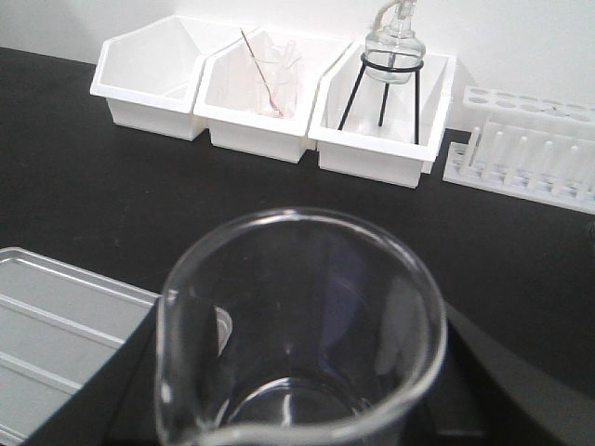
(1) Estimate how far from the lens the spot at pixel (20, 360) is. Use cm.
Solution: The spot at pixel (20, 360) sits about 34.7 centimeters away.
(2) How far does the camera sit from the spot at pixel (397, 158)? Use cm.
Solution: 55.8 centimeters or so.
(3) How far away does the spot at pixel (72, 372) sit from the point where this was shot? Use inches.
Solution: I'd estimate 13.4 inches.
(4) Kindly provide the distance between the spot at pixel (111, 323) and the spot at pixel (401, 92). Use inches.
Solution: Somewhere around 20.0 inches.
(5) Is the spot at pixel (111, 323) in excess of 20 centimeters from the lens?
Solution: yes
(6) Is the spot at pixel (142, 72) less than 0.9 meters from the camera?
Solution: yes
